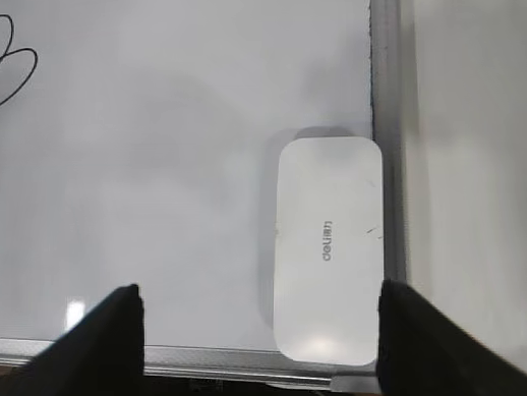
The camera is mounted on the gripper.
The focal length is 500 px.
how much distance between gripper fingers and the white eraser seen at <329, 269>
(A) 16.6 cm (B) 4.5 cm (C) 2.3 cm (D) 8.6 cm
A
